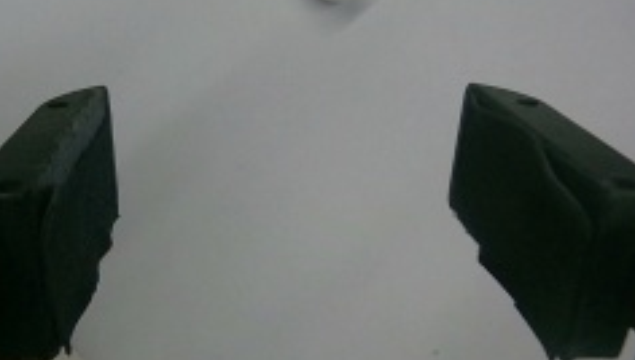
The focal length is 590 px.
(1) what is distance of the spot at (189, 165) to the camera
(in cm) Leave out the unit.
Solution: 23.9
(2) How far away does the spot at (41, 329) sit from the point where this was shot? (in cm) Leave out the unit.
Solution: 7.4
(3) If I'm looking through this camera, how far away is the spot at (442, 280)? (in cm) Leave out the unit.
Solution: 25.5
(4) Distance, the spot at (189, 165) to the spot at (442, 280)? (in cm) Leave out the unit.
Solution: 11.6
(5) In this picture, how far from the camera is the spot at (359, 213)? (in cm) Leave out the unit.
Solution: 25.2
